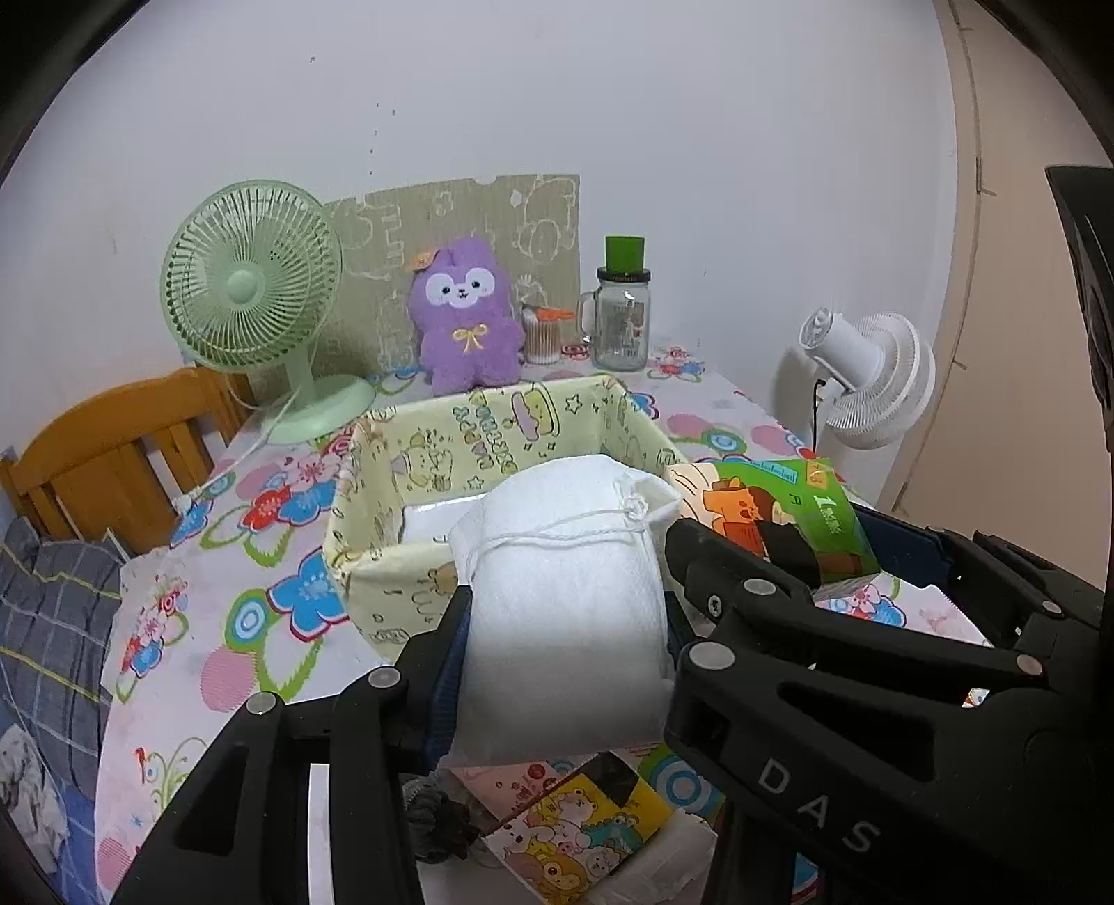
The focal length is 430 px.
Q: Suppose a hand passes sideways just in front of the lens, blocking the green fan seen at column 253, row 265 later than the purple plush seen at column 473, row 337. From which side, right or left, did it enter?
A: right
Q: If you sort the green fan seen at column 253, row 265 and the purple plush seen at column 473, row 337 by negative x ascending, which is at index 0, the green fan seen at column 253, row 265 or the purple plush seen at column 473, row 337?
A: the purple plush
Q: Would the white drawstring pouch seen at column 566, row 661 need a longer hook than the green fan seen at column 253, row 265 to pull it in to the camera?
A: no
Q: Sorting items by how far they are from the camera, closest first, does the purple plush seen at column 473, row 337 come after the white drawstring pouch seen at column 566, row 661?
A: yes
